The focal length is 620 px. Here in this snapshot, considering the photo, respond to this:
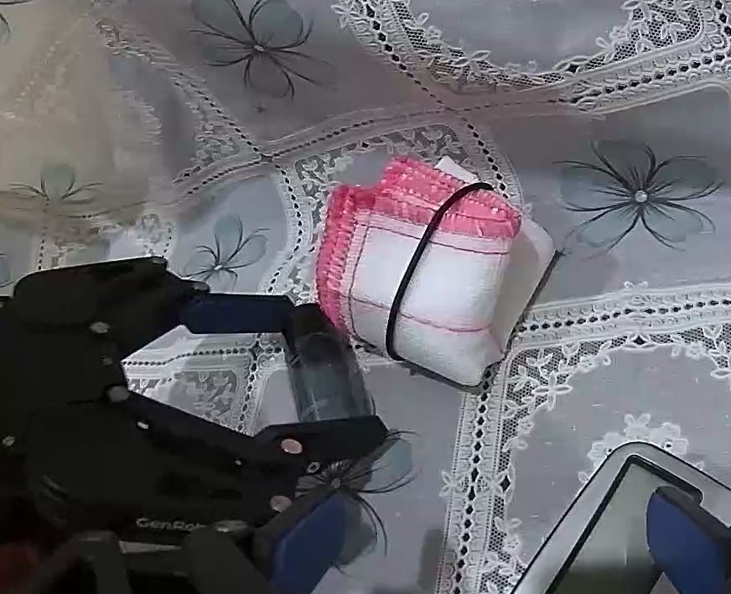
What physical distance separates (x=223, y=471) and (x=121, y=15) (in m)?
0.223

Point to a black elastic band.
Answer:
(409, 275)

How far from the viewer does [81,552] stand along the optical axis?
83mm

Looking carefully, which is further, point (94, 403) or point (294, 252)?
point (294, 252)

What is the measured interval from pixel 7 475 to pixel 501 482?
0.171 metres

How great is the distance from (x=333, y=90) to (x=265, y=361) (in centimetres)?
13.5

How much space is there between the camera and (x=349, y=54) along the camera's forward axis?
9.81 inches

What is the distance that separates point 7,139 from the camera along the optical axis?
35.7 centimetres

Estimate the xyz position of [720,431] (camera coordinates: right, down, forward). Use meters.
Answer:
(0.117, 0.044, 0.181)

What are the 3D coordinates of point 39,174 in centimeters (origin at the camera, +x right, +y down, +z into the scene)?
(-23.3, -8.7, 39.5)

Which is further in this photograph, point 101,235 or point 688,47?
point 101,235

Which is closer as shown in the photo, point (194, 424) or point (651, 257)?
point (194, 424)

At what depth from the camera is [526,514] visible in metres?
0.204

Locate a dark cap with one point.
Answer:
(329, 379)

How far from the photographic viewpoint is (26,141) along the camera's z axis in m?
0.362

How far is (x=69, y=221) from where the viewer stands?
17.66 inches

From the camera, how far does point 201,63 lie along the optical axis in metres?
0.288

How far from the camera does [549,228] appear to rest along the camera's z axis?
0.883 ft

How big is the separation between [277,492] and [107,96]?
25.8 cm
